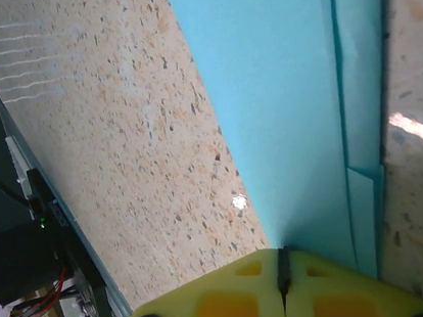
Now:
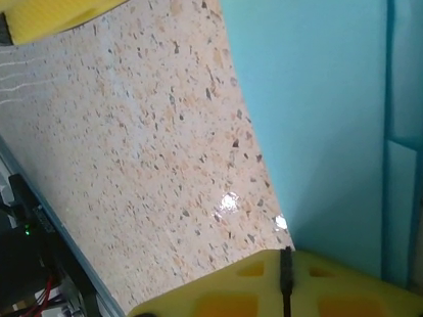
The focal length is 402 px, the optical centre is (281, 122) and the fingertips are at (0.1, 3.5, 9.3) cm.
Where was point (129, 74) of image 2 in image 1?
[126, 84]
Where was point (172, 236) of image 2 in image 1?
[167, 238]
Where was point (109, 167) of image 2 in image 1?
[112, 169]
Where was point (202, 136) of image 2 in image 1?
[190, 147]
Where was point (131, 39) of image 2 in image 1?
[126, 51]
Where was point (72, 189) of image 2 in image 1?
[81, 187]
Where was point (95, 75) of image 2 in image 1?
[97, 82]
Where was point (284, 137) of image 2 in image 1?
[256, 155]
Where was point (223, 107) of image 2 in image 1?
[206, 122]
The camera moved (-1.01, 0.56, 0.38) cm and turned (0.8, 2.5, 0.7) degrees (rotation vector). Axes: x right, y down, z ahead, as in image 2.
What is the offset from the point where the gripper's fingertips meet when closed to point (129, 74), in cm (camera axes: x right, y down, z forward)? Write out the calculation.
Match in image 1: (126, 84)
Lens distortion: small
With the camera's turn undone = (126, 84) rotated by (-0.8, -2.5, -0.7) degrees = (105, 91)
Shift in x = 105 − 129 = -24 px
Pixels from centre = 105 − 281 = -176 px
Depth = (focal length × move right − pixels from centre × move ahead) / shift = (402 × (-1.01) − (-176) × 0.38) / (-24) = (-406.02 − (-66.88)) / (-24) = -339.14 / (-24) = 14.1 cm
Right of the camera = (x − centre x) × depth / focal length = (129 − 281) × 14.1 / 402 = -5.3 cm
Down from the camera = (y − centre y) × depth / focal length = (74 − 122) × 14.1 / 402 = -1.7 cm
From the fingertips = (right, down, depth) − fingertips = (-5.3, -1.7, 14.1) − (0.1, 3.5, 9.3) = (-5.4, -5.2, 4.8) cm
If I closed now, would that point be between the fingertips? no
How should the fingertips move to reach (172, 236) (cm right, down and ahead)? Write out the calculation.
Match in image 1: (167, 238)
Lens distortion: small
With the camera's turn undone = (167, 238) rotated by (-0.8, -2.5, -0.7) degrees = (149, 247)
Shift in x = 149 − 172 = -23 px
Pixels from centre = 149 − 281 = -132 px
Depth = (focal length × move right − pixels from centre × move ahead) / shift = (402 × (-1.01) − (-132) × 0.38) / (-23) = (-406.02 − (-50.16)) / (-23) = -355.86 / (-23) = 15.5 cm
Right of the camera = (x − centre x) × depth / focal length = (172 − 281) × 15.5 / 402 = -4.2 cm
Down from the camera = (y − centre y) × depth / focal length = (236 − 122) × 15.5 / 402 = 4.4 cm
From the fingertips = (right, down, depth) − fingertips = (-4.2, 4.4, 15.5) − (0.1, 3.5, 9.3) = (-4.3, 0.9, 6.2) cm
If I closed now, would that point be between the fingertips? no
